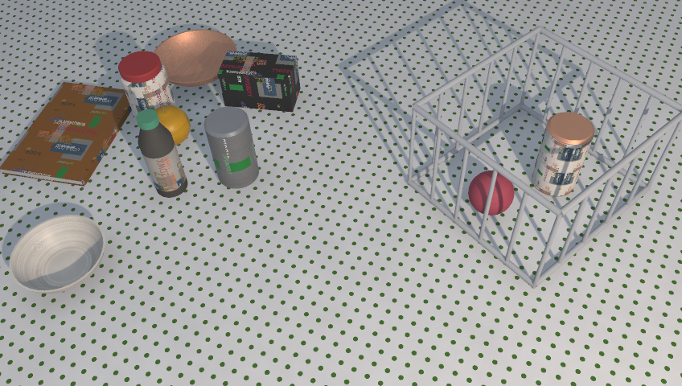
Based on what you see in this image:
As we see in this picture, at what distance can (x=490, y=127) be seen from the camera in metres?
1.073

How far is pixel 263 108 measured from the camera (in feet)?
3.711

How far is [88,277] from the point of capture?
0.889 meters

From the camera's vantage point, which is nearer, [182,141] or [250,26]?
[182,141]

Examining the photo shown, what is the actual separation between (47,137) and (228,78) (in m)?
0.324

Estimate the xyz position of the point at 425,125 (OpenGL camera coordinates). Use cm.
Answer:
(14.3, 11.5, -109.3)

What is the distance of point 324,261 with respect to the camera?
0.923m

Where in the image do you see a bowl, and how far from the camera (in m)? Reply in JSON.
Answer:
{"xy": [58, 254], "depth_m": 0.944}

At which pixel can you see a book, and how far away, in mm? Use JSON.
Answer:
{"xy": [70, 134], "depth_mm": 1093}

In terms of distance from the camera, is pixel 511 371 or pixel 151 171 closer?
pixel 511 371

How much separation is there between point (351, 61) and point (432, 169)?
309 millimetres

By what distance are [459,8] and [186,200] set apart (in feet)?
2.266

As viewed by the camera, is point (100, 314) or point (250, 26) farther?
point (250, 26)

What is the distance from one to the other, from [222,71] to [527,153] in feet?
1.726

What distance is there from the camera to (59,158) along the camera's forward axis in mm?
1058

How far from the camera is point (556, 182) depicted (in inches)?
37.62

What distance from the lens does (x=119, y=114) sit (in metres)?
1.121

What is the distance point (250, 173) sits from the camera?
3.286ft

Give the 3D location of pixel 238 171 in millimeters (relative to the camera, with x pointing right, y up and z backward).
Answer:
(-157, 33, -984)
